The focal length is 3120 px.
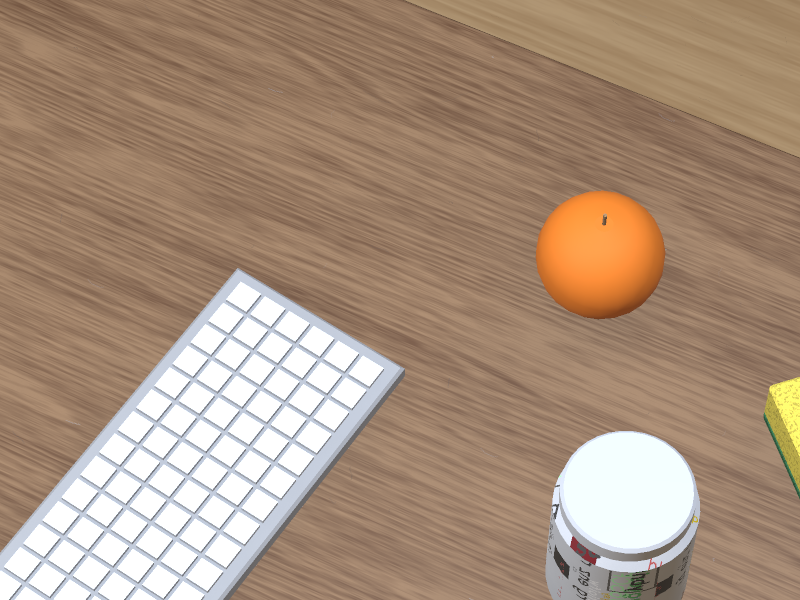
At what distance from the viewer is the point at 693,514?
180.4 centimetres

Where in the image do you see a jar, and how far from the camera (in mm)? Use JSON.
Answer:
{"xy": [622, 521], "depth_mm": 1797}

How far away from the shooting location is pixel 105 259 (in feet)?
6.623

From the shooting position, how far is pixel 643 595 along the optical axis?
1833 mm

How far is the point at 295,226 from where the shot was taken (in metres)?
2.032

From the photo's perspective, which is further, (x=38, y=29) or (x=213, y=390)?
(x=38, y=29)

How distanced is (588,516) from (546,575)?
10.7 cm

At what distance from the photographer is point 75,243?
2025mm

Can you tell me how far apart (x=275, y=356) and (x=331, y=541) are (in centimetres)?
12.7

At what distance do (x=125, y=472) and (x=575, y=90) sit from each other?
412 millimetres

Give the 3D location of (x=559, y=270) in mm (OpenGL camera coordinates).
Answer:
(100, 18, -1950)

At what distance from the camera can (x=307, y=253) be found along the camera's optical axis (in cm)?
202.2

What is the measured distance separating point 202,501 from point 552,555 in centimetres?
22.1

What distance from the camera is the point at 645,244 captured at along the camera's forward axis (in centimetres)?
194.9

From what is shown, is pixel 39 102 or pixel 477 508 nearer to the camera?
pixel 477 508

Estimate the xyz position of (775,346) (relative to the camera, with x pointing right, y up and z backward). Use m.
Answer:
(0.239, -0.030, -1.989)

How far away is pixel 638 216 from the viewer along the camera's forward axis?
195.6 centimetres
